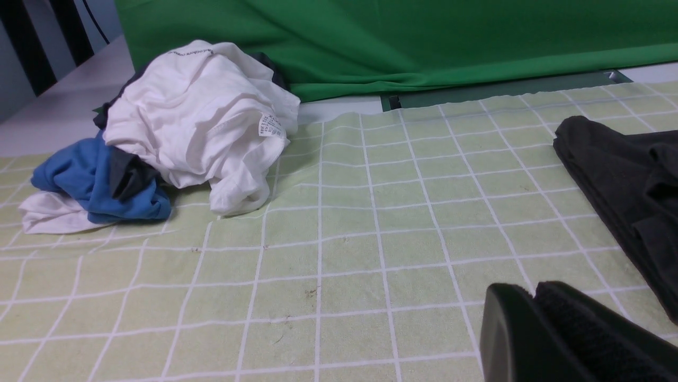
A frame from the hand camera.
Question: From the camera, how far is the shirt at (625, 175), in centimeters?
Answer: About 38.4 cm

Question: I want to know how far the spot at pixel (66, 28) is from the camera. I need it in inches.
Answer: About 35.4 in

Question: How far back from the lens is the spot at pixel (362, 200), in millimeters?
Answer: About 426 mm

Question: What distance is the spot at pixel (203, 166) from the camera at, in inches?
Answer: About 17.5 in

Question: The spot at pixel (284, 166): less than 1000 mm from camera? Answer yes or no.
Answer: Yes

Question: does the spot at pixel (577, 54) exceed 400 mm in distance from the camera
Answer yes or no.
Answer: Yes

